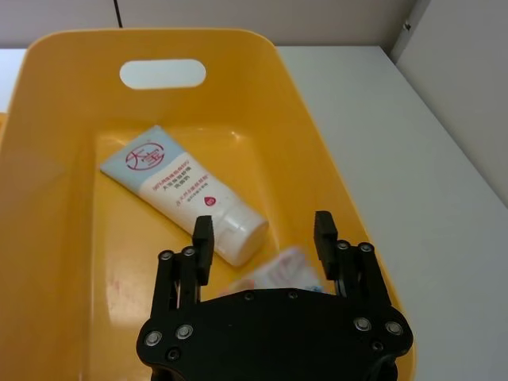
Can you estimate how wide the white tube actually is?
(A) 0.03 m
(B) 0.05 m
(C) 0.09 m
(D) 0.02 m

B

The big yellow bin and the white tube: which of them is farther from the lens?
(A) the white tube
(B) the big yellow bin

A

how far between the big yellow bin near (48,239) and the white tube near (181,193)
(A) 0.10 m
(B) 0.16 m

A

